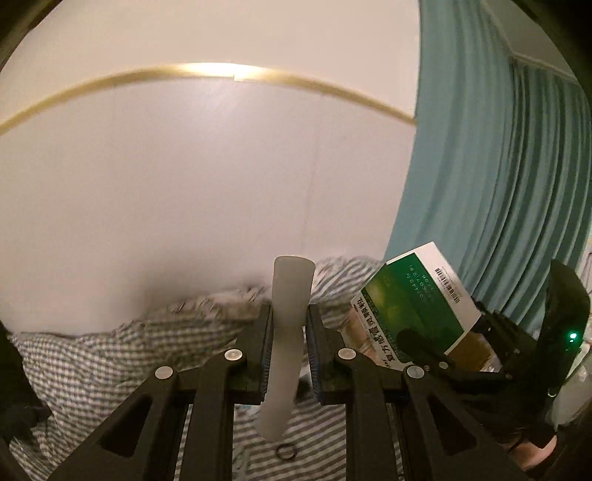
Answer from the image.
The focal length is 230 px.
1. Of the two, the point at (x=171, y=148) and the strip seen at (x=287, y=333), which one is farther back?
The point at (x=171, y=148).
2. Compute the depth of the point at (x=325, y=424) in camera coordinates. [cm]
29.3 cm.
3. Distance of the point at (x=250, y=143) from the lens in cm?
33.6 cm.
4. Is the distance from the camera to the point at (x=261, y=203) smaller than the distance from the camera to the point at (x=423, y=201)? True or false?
True.
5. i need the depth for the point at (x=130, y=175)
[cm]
25.0 cm.
